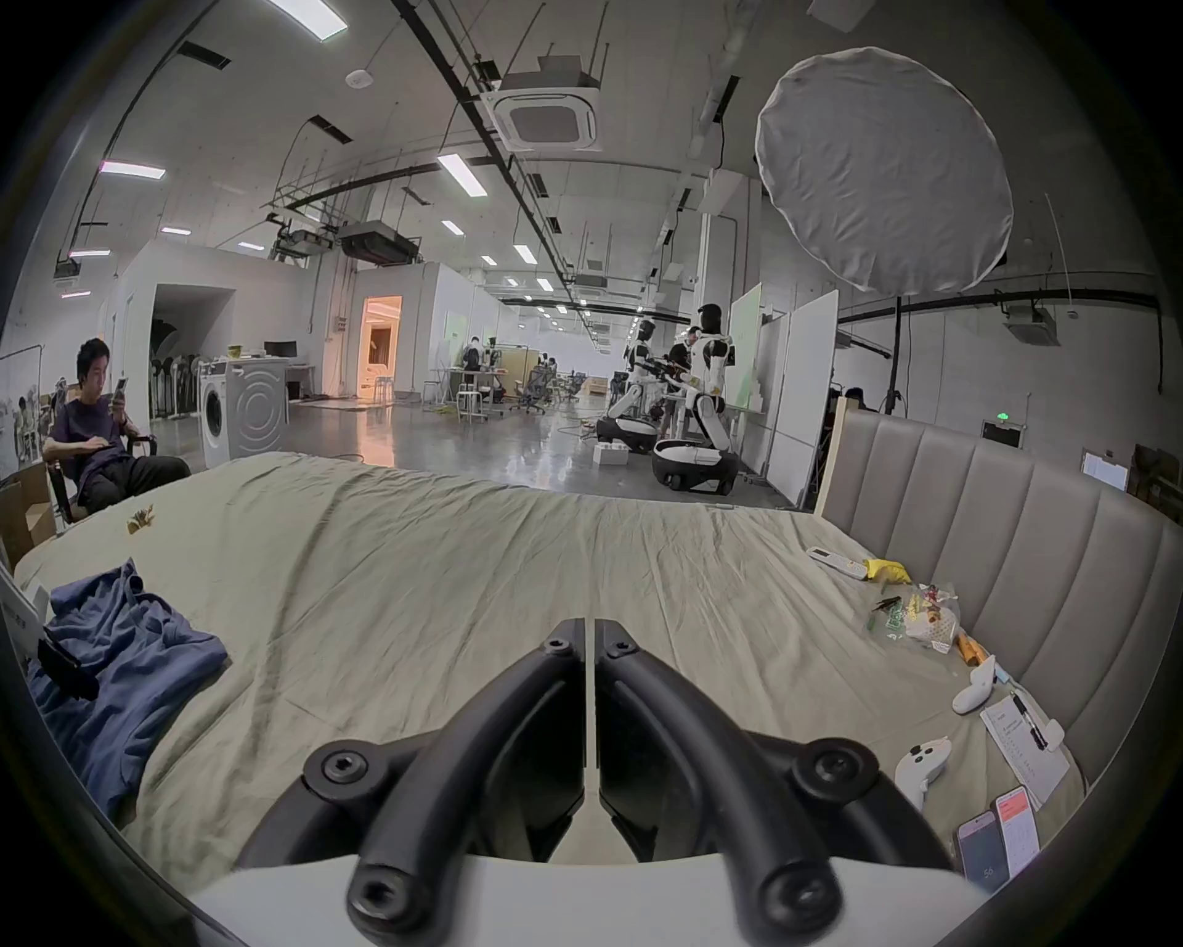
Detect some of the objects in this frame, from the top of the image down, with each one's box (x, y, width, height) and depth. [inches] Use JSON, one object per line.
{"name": "white humanoid robot", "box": [652, 303, 87, 192], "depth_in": 109.1}
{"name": "white humanoid robot", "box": [596, 319, 68, 135], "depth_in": 156.0}
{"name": "white remote control", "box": [807, 547, 61, 34], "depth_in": 23.6}
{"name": "yellow plastic wrapper", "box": [864, 559, 48, 25], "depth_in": 21.8}

